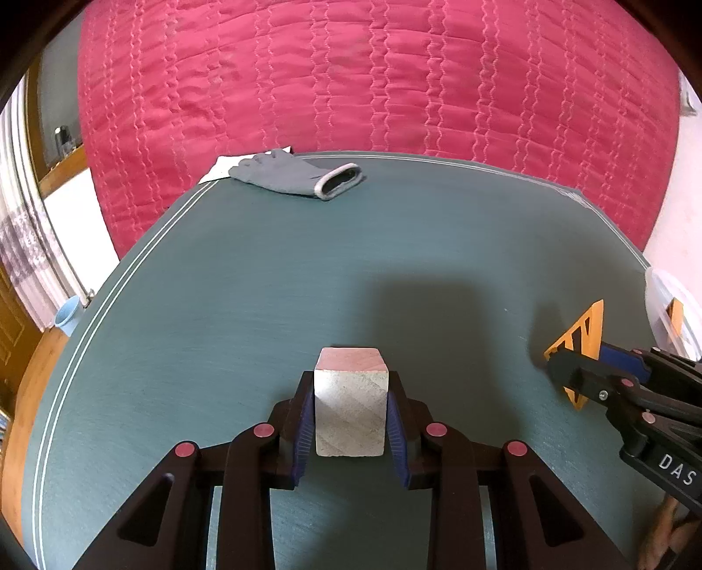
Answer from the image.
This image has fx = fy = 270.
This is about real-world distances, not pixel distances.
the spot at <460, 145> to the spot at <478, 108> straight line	9.0 cm
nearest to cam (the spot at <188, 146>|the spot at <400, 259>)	the spot at <400, 259>
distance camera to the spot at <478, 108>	36.0 cm
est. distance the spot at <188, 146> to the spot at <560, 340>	62.7 cm
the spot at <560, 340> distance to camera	11.2 cm
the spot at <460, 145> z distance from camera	41.7 cm
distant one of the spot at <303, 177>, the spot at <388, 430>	the spot at <303, 177>
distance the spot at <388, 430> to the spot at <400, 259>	14.6 cm
